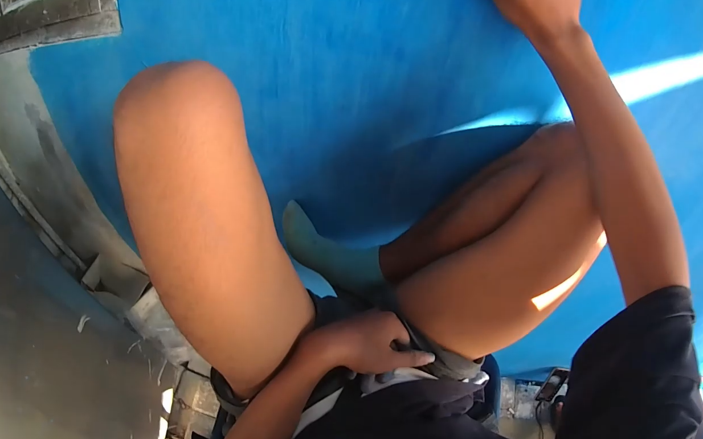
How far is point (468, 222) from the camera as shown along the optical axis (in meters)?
0.393

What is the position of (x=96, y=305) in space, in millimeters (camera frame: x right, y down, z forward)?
(-522, 162, 556)

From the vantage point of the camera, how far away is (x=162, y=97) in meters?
0.181

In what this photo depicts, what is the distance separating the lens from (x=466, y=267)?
381 millimetres

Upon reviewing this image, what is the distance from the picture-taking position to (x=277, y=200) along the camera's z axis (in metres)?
0.571

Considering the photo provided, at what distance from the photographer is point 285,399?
328 mm

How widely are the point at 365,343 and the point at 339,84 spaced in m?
0.295

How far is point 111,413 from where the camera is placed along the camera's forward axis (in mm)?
592

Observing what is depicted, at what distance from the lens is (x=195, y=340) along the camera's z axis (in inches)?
10.65

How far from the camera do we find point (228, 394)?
397mm

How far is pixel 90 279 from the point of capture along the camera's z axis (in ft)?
3.270

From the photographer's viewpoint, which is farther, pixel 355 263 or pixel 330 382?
pixel 355 263

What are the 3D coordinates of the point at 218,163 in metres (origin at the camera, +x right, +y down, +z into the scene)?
(-0.086, -0.037, 0.213)

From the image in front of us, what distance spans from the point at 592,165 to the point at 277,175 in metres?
0.434

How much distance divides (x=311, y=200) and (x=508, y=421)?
3.013 feet

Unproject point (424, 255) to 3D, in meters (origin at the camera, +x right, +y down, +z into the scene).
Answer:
(0.094, 0.046, 0.444)

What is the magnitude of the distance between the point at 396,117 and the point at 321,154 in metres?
0.123

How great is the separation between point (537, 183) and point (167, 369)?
0.996 metres

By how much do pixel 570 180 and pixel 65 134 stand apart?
942mm
